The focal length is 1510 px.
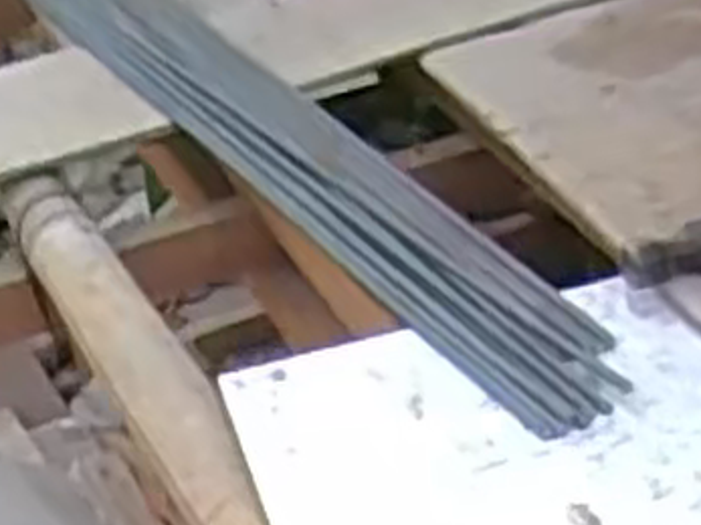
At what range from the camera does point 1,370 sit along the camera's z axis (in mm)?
2478

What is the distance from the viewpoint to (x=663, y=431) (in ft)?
2.52

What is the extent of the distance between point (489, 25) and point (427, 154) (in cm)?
12.1

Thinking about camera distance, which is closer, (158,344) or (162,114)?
(158,344)

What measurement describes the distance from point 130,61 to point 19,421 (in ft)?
4.25

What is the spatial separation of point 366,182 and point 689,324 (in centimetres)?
26.8

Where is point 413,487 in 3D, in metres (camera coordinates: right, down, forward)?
(0.031, 0.113, 0.755)

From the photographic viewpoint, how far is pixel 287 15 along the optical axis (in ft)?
4.35

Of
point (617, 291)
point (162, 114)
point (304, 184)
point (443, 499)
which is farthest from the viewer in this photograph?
point (162, 114)

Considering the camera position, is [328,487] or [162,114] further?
[162,114]

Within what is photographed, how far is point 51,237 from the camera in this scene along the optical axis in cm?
105.9

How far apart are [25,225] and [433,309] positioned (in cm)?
34.6

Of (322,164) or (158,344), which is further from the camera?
(322,164)

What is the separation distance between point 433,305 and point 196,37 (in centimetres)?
49.8

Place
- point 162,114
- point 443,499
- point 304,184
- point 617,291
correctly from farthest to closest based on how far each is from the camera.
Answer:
1. point 162,114
2. point 304,184
3. point 617,291
4. point 443,499

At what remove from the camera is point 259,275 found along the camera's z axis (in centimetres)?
120.2

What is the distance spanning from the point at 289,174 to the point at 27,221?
19.2 centimetres

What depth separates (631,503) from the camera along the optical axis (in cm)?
72.2

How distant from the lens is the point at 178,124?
114.6 cm

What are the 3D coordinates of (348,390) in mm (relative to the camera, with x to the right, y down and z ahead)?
(-1, 71, 832)

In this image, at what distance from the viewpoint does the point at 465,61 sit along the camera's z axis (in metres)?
1.17

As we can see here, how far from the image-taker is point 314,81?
1209 mm

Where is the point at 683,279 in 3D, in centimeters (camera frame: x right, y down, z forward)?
(18.9, 1.0, 85.3)
